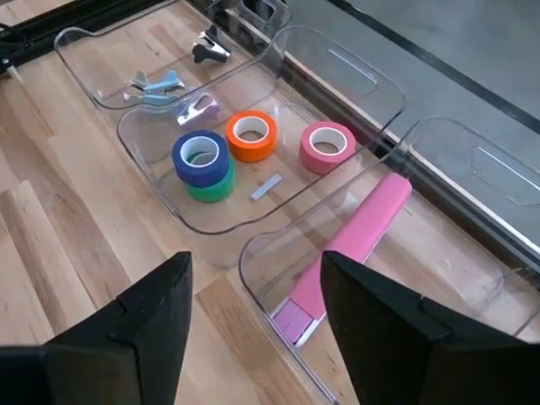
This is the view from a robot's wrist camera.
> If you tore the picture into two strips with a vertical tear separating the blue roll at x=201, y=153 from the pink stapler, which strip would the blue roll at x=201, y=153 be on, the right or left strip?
left
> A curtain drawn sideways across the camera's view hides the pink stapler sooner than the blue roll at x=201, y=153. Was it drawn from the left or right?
right
